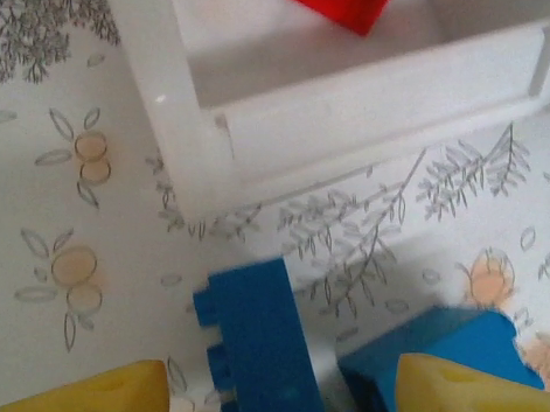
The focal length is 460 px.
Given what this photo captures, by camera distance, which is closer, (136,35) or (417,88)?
(136,35)

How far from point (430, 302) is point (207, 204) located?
0.274 feet

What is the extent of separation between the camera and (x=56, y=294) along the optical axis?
13.1 cm

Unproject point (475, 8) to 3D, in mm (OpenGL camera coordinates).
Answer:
(64, 63, -144)

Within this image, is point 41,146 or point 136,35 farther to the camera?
point 41,146

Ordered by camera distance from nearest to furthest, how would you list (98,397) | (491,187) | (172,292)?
(98,397) → (172,292) → (491,187)

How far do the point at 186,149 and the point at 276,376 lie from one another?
0.056 metres

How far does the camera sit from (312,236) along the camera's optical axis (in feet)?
0.480

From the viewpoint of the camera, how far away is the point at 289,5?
15.9 cm

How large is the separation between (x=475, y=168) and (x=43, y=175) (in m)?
0.143

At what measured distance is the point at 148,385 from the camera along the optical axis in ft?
0.266

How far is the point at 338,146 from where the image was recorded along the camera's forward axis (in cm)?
11.6

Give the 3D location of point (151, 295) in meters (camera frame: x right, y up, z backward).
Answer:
(-0.037, -0.027, -0.135)

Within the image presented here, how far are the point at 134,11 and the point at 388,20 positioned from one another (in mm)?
113

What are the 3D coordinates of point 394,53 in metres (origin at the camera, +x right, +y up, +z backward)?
(0.042, 0.054, -0.162)

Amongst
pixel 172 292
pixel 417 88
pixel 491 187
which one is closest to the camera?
pixel 417 88

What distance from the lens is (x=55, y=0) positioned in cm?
14.7

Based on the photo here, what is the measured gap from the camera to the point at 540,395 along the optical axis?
71 millimetres

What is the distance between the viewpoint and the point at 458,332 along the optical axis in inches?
4.54

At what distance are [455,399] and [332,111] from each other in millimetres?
68

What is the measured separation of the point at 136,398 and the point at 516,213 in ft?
0.462

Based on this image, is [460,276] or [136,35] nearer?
[136,35]

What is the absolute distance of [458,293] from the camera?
151 millimetres
